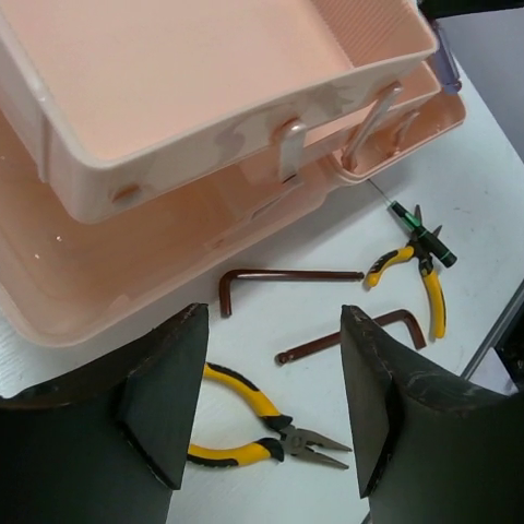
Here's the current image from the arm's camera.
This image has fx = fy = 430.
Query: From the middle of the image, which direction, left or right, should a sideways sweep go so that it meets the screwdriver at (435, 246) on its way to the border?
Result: right
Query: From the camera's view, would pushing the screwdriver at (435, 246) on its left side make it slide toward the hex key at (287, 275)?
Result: no
